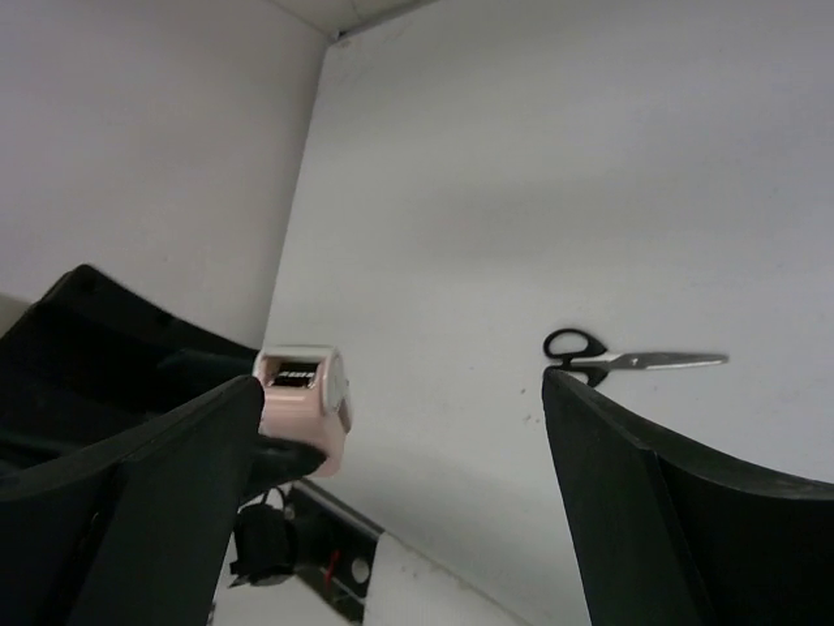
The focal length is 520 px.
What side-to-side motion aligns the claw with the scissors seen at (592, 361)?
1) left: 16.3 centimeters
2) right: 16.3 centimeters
2
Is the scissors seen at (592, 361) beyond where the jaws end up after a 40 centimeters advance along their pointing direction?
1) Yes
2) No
2
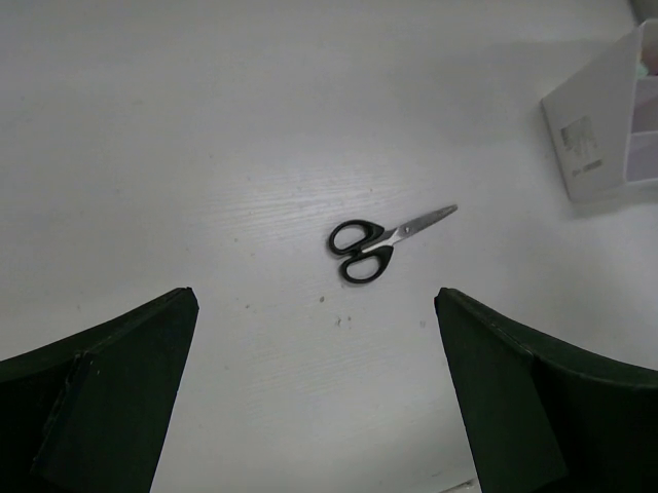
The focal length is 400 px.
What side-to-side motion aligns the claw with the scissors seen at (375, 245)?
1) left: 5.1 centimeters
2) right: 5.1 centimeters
2
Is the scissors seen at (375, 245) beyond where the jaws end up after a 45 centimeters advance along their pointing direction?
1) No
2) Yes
1
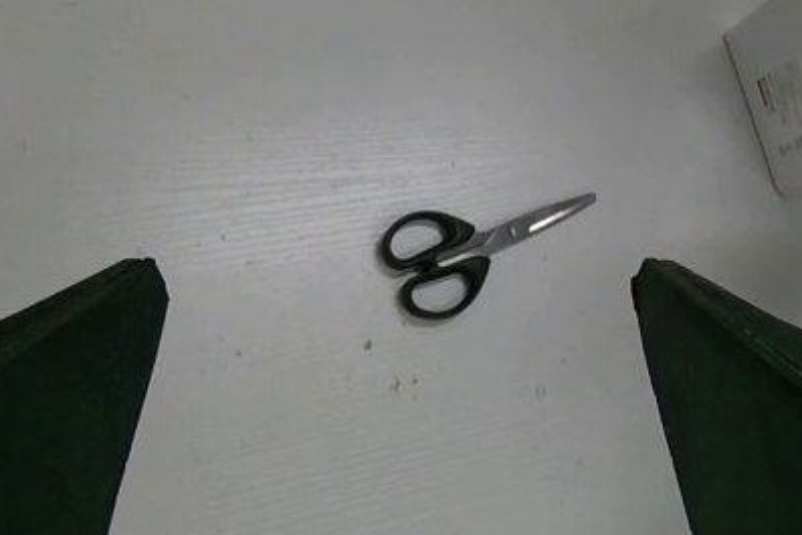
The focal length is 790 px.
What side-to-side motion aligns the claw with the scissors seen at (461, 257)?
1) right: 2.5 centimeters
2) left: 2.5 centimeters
1
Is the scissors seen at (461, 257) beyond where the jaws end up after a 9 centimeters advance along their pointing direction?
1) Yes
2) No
1
